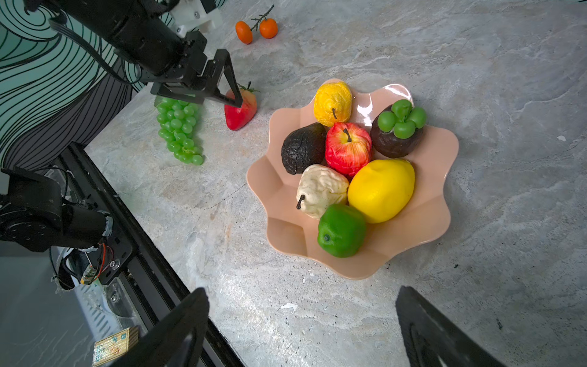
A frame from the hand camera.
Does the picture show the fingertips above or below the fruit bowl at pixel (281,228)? below
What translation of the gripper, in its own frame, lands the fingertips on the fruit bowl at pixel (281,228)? left 0.022 m, down 0.080 m, forward 0.144 m
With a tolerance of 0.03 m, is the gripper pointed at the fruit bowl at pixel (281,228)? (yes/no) no
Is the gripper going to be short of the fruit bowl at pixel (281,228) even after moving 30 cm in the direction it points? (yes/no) no
